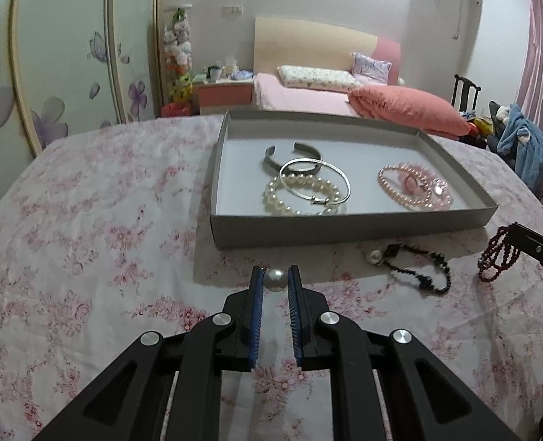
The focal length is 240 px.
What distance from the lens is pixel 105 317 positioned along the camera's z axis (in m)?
0.12

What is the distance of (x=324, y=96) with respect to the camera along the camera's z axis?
4.859 feet

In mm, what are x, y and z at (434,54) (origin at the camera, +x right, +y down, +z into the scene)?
(1856, -1882, 1695)

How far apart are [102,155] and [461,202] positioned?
51.0 centimetres

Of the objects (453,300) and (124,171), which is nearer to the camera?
(453,300)

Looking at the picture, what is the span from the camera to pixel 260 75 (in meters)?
1.76

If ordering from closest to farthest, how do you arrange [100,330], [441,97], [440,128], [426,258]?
[100,330]
[426,258]
[440,128]
[441,97]

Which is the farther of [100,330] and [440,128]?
[440,128]

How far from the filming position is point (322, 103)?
1359 mm

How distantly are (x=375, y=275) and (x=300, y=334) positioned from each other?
0.12 meters

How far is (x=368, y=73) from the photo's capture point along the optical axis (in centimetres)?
175.1

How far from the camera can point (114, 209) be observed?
19.8cm

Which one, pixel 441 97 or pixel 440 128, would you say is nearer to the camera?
pixel 440 128

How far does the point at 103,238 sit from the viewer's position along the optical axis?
0.17m

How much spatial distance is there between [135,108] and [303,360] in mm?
1854

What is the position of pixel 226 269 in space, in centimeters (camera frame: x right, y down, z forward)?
(-3.2, 3.5, 16.5)

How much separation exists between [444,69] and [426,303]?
124.78 inches

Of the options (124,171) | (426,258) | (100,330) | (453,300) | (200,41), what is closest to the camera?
(100,330)

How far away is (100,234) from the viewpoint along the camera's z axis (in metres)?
0.17

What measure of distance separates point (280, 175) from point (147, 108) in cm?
190.8

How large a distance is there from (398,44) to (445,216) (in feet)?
8.36

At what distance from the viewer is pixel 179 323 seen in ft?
0.43

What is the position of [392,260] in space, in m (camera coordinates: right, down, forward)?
(0.101, 0.034, 0.177)
